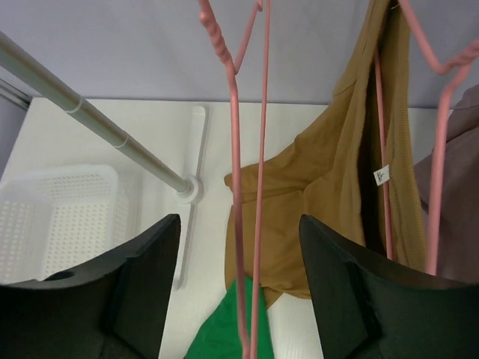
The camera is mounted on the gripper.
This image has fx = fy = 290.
The distance from the fingertips to the green garment seen at (x=217, y=339) is 41.0 cm.
In this image, the mauve garment seen at (x=458, y=258) sits on the gripper's right.
For the fingertips to be even with the mauve garment seen at (x=458, y=258), the arm must advance 8.4 cm.
